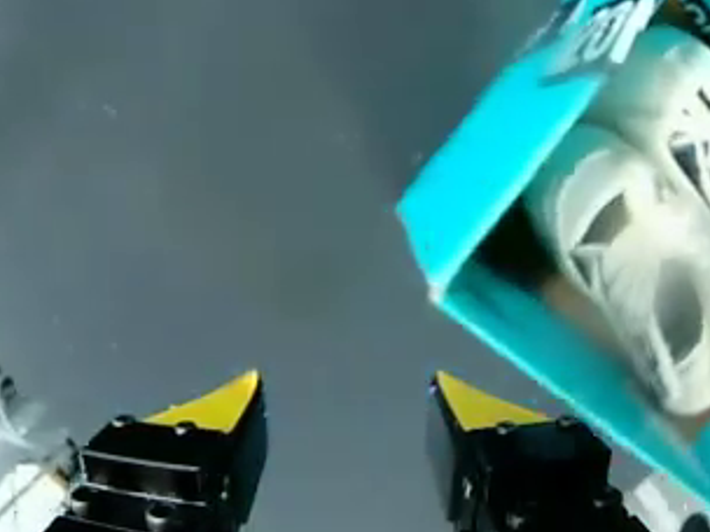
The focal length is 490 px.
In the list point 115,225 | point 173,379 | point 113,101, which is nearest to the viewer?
point 113,101

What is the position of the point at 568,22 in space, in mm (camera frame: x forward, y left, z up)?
(233, -120, 132)

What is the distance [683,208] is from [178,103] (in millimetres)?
341

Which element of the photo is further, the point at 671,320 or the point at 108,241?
the point at 108,241

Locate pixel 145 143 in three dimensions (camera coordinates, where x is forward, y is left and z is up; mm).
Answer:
(327, 151, 85)

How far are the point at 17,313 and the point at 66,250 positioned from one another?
0.315 ft

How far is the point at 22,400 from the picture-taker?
99.7 centimetres

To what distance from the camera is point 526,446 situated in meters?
0.089

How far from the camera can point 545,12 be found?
0.290m

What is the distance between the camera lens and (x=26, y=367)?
1.294ft

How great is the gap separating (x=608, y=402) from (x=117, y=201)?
0.354 metres

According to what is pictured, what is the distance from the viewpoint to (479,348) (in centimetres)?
36.9

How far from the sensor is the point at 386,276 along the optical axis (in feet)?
1.156

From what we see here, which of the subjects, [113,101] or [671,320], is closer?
[671,320]

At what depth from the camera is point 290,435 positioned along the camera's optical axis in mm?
400

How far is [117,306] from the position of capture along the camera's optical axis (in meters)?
0.368

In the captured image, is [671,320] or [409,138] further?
[409,138]

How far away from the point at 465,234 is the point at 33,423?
4.049 ft

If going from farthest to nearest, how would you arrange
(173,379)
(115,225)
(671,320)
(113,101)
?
(173,379)
(115,225)
(113,101)
(671,320)

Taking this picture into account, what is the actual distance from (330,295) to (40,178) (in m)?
0.250

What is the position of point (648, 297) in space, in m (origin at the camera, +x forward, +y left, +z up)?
(0.258, -0.173, -0.023)

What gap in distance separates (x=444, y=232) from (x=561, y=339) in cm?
14.5

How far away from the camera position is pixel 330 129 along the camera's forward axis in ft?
1.054
